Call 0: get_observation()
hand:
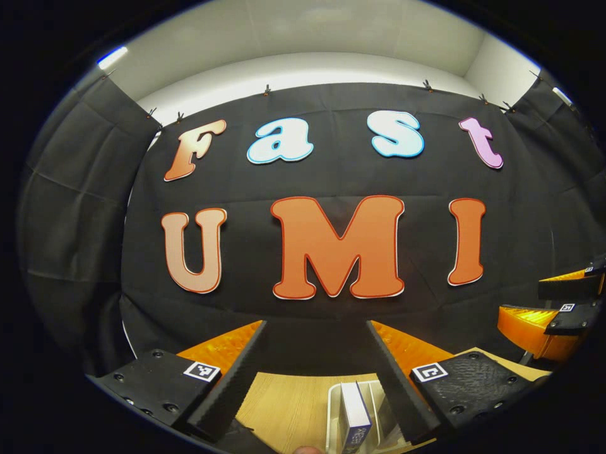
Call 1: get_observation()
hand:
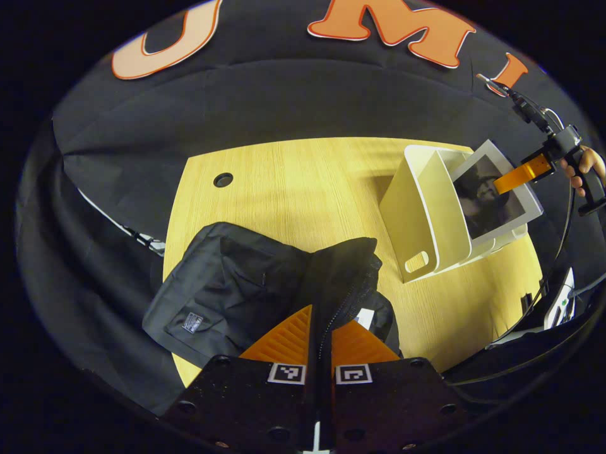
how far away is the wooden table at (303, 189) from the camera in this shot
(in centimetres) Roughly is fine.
Around 53 centimetres
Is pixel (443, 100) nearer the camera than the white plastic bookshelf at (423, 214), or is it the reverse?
The white plastic bookshelf at (423, 214)
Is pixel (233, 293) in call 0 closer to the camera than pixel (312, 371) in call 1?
No
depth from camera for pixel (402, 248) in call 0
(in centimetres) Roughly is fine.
Around 56 centimetres
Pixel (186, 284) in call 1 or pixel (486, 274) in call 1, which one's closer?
Pixel (186, 284) in call 1
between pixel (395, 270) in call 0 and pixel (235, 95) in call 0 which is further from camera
Pixel (235, 95) in call 0
